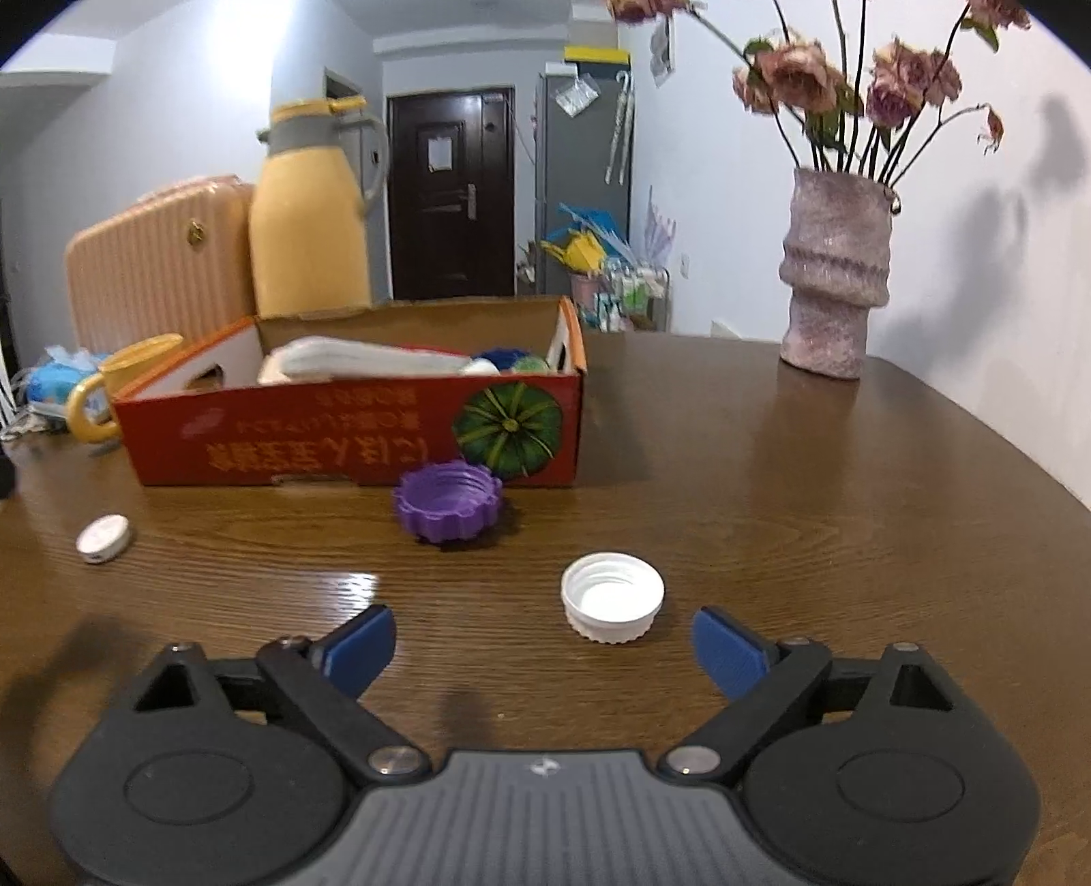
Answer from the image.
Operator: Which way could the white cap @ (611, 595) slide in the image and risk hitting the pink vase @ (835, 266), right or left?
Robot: right
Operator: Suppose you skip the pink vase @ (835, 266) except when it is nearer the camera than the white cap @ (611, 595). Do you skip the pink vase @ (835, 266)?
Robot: yes
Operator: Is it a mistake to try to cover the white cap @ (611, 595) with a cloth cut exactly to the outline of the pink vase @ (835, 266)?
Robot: no
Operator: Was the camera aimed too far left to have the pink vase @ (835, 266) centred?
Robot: yes
